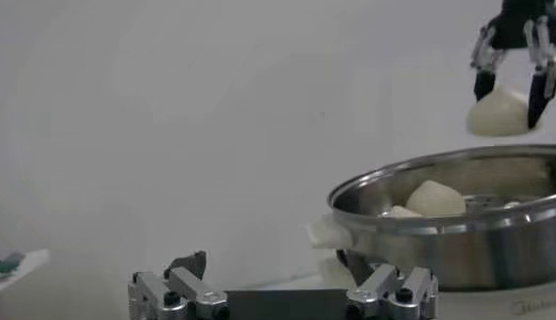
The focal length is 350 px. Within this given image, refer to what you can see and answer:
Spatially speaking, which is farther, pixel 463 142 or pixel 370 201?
pixel 463 142

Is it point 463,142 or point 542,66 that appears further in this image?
point 463,142

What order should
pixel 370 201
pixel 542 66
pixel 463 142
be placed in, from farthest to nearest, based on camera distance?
pixel 463 142, pixel 370 201, pixel 542 66

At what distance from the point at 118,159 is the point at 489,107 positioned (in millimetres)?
640

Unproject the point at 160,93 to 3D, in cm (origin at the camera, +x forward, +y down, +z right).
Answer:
(68.6, -13.1, -23.4)

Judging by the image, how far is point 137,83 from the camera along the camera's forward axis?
0.68 m

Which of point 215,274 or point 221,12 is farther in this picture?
point 215,274

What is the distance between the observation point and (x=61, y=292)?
28.62 inches

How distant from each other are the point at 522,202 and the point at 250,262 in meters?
0.49

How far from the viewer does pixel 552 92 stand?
15.56 inches

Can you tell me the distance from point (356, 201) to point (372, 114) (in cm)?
24.8

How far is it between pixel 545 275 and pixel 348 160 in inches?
17.40

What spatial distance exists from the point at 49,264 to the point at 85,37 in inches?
18.85

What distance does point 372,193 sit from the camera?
0.55m

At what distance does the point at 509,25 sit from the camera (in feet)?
1.41

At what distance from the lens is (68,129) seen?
68.3 centimetres

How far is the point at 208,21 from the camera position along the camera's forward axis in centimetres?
67.5

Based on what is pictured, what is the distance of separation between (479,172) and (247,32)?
0.47 metres

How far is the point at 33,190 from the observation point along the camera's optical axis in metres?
0.69

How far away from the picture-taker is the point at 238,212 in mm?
726

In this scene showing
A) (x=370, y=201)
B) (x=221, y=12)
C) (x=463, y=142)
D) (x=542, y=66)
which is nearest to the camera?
(x=542, y=66)

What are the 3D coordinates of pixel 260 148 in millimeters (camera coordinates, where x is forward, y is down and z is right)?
(711, -22, -37)

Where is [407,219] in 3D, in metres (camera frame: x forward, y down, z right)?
(0.328, 0.055, 0.119)
